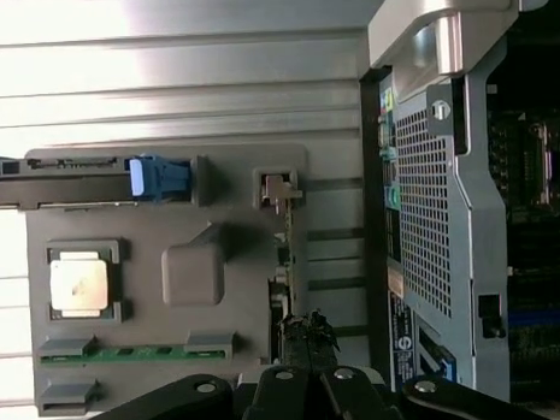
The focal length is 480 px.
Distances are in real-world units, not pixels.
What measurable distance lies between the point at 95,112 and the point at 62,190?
0.172 meters

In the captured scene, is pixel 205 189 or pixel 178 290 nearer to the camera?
pixel 178 290

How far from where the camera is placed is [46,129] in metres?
0.372

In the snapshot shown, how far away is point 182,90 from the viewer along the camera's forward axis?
1.221 feet

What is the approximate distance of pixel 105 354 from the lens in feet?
1.176

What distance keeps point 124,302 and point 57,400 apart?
0.274 ft

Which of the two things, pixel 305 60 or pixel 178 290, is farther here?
pixel 305 60

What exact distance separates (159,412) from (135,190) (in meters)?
0.136

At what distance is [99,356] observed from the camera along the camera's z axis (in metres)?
0.353

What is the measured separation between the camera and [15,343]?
15.01 inches

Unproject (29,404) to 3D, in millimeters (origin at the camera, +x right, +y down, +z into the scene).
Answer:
(-202, 158, 385)

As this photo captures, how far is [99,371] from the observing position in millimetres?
377

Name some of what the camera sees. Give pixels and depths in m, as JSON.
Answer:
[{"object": "gpu", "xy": [287, 285], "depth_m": 0.306}]

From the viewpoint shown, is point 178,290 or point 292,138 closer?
point 178,290

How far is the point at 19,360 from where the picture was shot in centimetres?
38.2

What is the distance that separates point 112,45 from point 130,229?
0.146 m

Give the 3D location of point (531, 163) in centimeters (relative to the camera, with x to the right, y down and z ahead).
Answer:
(19.4, -3.6, 36.2)

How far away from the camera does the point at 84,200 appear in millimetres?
221
